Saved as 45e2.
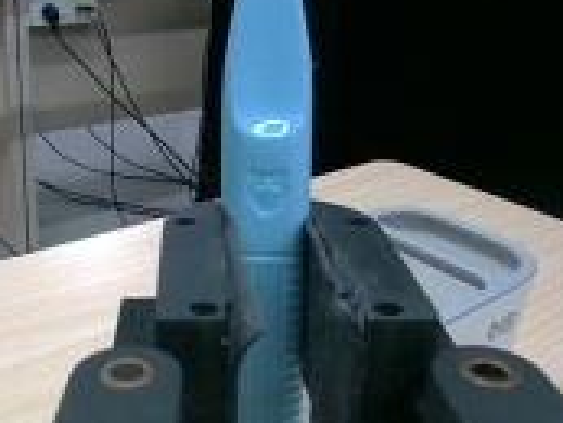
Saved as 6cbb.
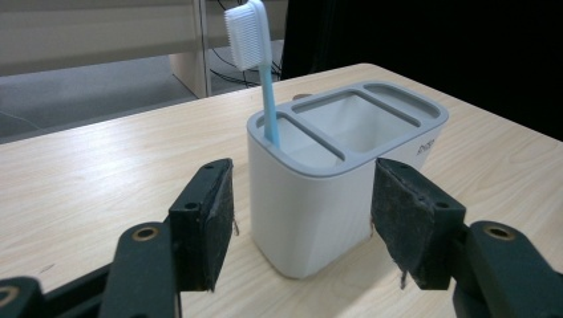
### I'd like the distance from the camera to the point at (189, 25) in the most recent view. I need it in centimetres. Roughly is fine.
152 centimeters

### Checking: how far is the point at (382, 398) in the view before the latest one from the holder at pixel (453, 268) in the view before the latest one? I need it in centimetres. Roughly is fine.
22 centimeters

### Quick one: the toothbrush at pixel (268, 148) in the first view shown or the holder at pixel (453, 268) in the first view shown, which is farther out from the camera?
the holder

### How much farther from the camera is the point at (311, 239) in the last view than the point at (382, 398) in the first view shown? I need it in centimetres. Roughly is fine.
11 centimeters

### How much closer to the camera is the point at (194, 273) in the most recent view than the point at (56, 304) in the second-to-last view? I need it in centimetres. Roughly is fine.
37 centimeters

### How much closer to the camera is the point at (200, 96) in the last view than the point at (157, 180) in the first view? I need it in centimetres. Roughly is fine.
48 centimeters

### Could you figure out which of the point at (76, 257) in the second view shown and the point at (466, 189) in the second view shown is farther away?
the point at (466, 189) in the second view shown

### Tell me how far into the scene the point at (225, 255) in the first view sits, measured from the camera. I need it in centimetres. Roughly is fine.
9 centimeters

